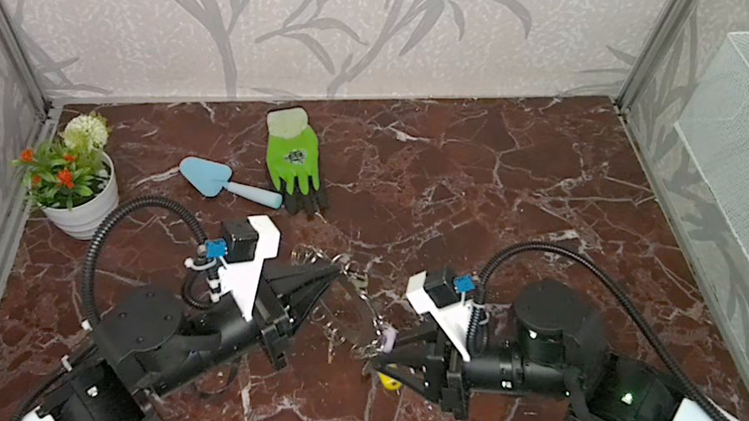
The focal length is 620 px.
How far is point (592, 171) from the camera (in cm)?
112.5
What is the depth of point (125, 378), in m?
0.496
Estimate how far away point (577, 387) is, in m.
0.559
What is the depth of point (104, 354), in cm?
48.5
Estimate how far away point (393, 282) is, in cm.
97.9
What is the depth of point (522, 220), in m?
1.061
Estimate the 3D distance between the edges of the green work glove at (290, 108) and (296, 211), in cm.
22.6
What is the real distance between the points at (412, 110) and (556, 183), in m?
0.300
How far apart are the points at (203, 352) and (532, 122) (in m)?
0.866
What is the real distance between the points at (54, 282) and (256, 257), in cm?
57.8
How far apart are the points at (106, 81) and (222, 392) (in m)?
0.667
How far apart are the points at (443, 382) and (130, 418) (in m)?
0.303
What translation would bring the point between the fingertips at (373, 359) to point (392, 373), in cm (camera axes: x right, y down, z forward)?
1.8, 1.0, -1.7
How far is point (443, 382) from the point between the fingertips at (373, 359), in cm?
8.2
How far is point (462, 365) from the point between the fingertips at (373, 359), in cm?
10.9
